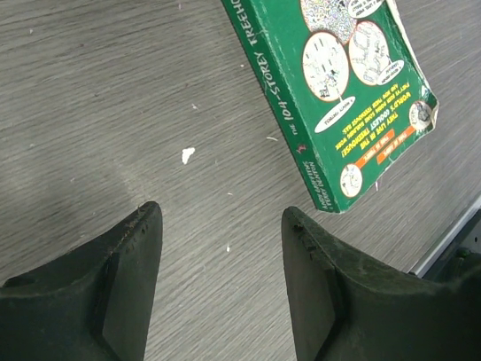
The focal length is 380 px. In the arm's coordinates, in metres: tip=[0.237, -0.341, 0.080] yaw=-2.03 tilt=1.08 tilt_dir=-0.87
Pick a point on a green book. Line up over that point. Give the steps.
Green book: pixel (308, 2)
Where the gripper would land: (148, 210)
Offset right in the picture ~ 0.089 m
Offset up in the picture ~ 0.127 m
Picture right, in the arm's axes = (cos(yaw), sin(yaw)) = (cos(-2.03), sin(-2.03)) = (-0.443, -0.896)
Picture up, in the arm's axes = (-sin(yaw), cos(yaw)) = (0.896, -0.443)
Move = offset right * picture right + offset up * picture up = 0.089 * (-0.443, -0.896) + 0.127 * (0.896, -0.443) = (0.074, -0.136) m
Goal = tip + move = (0.237, -0.341) + (0.074, -0.136) = (0.311, -0.477) m
Length of the move = sqrt(0.074**2 + (-0.136)**2) = 0.155 m
Lined up to begin with (within 0.02 m)? 0.155 >= 0.02, so no
